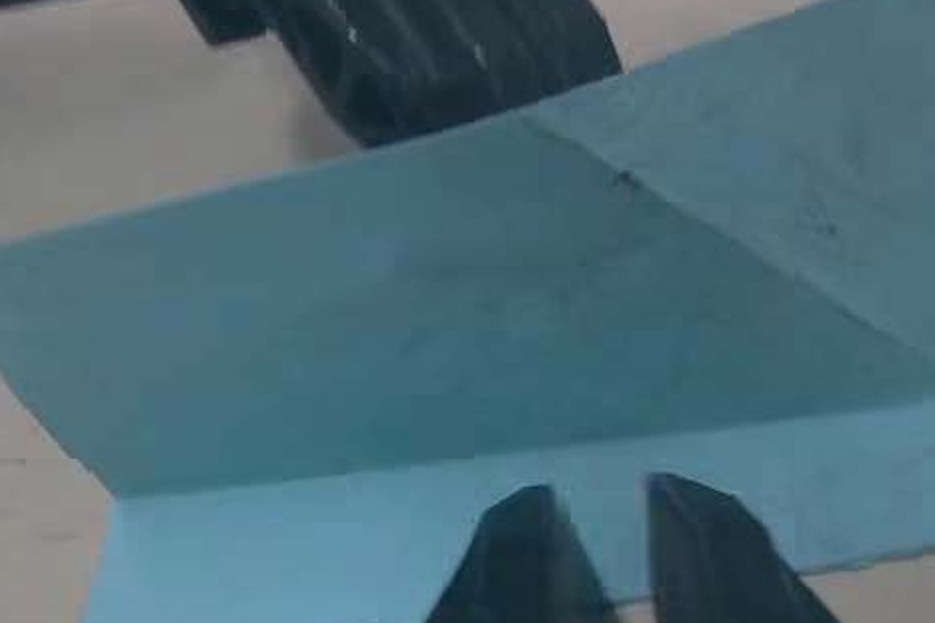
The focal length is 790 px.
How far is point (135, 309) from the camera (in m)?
0.09
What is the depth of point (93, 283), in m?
0.09
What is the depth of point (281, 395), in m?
0.11
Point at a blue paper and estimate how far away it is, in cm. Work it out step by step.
Location: (807, 265)
Edges: (540, 106), (617, 598)
Span in pixels = √((617 − 540)² + (598 − 106)²) = 498 px
True span ≈ 5.9 cm
Depth = focal length × true span ÷ span in pixels = 790 × 5.9 ÷ 498 = 9.4 cm
